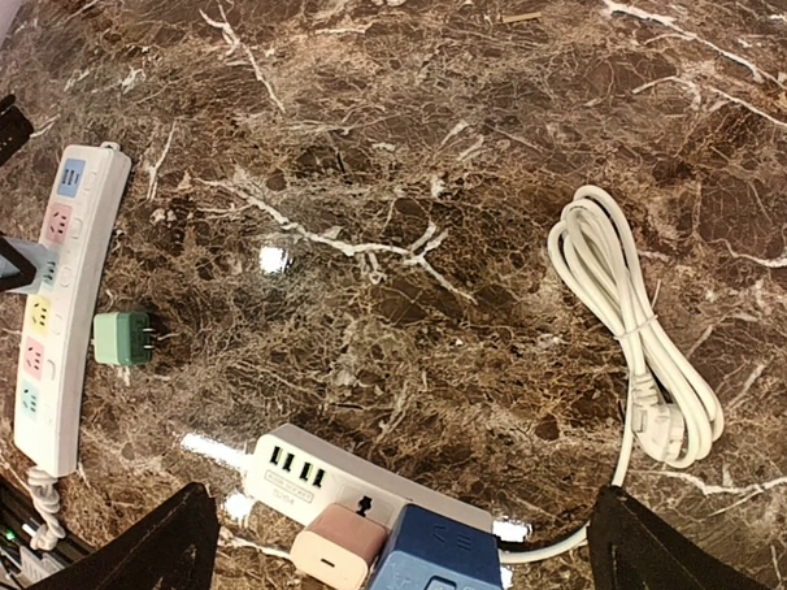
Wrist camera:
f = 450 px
Distance from the jaw tips to the blue charger located at column 437, row 559 along the approach axis?
4.9 cm
In which direction and by how much should the end effector translate sideways to align with the blue charger located at column 437, row 559?
Right 1.5 cm
How far apart are the fingertips and the long power strip located at column 94, row 173?
37.0 cm
In the gripper's frame of reference, is the blue charger located at column 437, row 559 up or down from the jaws' axis, and how much?
Down 10.6 cm
